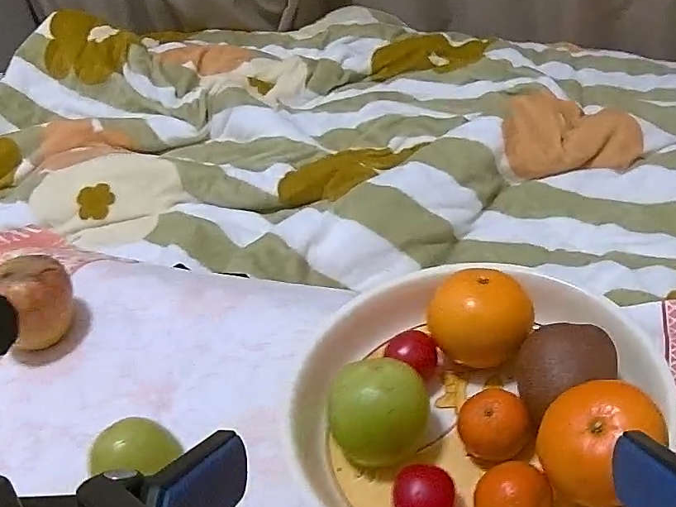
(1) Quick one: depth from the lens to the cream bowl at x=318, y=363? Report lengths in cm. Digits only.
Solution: 33.0
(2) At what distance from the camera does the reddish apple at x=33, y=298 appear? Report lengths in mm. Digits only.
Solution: 355
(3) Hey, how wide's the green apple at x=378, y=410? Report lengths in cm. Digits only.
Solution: 5.1
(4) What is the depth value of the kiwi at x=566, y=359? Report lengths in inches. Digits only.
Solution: 11.9
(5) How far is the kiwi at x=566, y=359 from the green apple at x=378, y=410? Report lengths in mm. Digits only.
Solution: 97
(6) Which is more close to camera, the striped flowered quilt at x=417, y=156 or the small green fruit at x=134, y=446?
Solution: small green fruit
